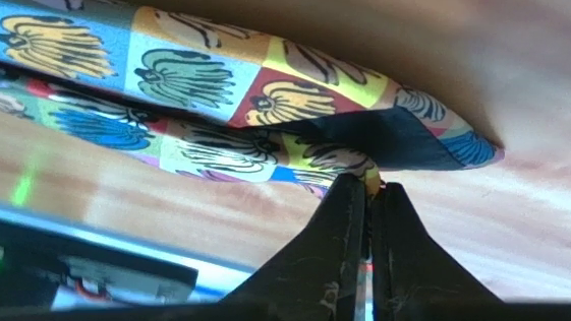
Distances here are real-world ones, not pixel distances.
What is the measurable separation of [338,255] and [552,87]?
56 mm

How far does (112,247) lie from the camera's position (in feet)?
1.240

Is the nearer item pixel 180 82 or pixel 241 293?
pixel 241 293

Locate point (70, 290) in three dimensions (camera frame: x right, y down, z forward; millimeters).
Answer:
(-116, 71, 387)

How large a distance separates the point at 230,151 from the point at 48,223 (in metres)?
0.238

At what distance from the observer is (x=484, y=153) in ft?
0.475

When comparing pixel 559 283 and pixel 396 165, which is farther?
pixel 559 283

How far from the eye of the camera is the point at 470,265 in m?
0.252

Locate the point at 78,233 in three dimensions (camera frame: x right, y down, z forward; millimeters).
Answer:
(-106, 37, 364)

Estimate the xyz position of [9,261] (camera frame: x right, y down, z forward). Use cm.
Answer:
(-13.5, 4.9, 35.1)

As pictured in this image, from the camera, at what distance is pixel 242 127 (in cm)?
14.3

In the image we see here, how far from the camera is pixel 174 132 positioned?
14.7 centimetres

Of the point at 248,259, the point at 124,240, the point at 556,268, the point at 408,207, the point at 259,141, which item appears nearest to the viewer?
the point at 408,207

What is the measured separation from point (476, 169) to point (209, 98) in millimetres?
72

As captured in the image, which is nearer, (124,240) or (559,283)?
(559,283)

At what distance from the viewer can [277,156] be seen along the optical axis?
0.145 metres

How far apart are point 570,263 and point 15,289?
0.875ft

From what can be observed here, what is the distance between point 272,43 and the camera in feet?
0.376

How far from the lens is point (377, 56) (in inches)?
4.88

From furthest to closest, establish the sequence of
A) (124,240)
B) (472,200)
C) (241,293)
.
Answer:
(124,240)
(472,200)
(241,293)

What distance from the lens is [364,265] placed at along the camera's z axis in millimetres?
95

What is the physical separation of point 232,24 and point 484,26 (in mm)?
48

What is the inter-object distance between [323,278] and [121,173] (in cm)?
16.4
